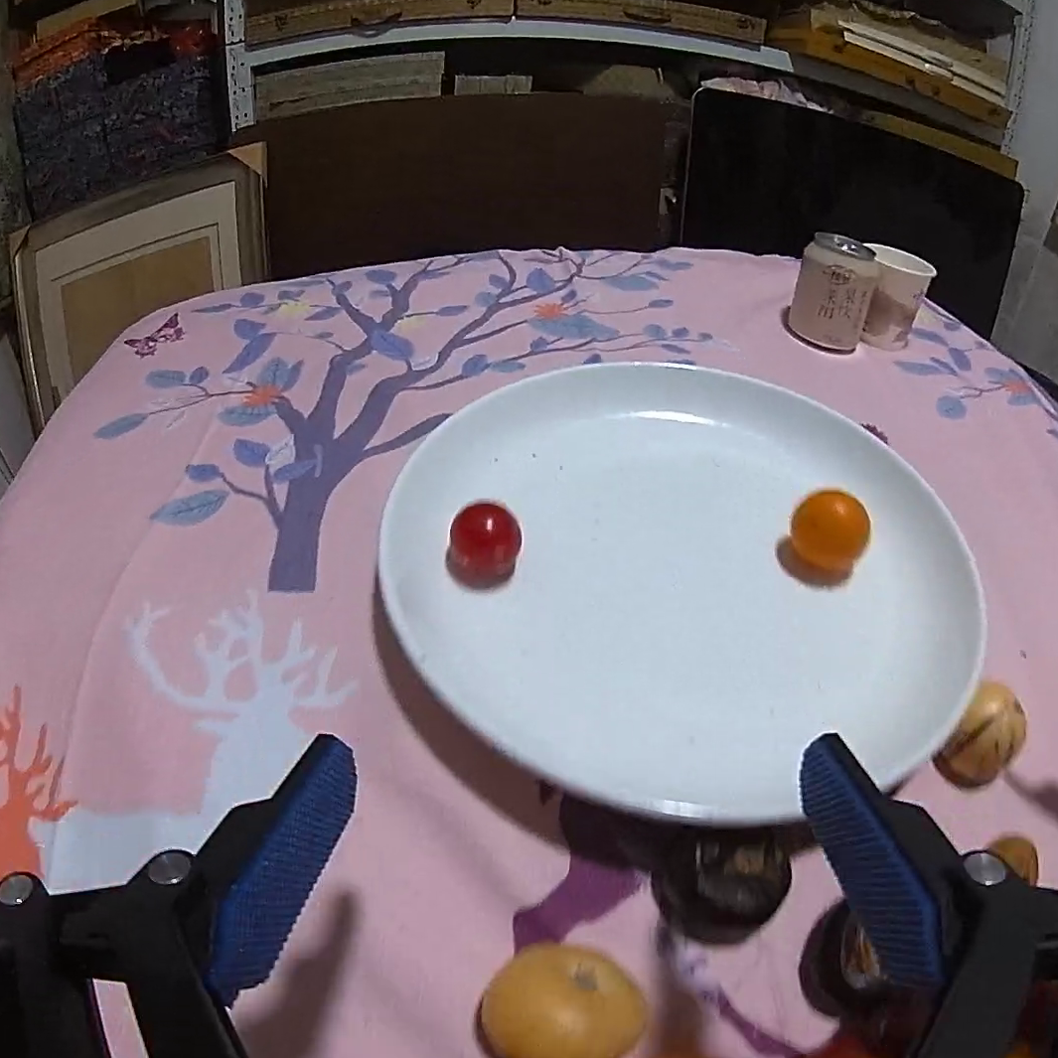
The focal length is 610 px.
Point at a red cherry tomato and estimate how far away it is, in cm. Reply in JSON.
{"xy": [482, 534], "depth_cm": 23.5}
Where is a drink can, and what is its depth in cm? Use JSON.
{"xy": [831, 290], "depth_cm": 41.6}
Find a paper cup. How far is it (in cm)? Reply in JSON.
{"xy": [893, 295], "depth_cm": 43.1}
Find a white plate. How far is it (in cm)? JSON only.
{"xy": [664, 682], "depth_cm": 22.3}
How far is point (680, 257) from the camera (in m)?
0.555
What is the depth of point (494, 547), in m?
0.236
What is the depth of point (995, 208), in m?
1.107
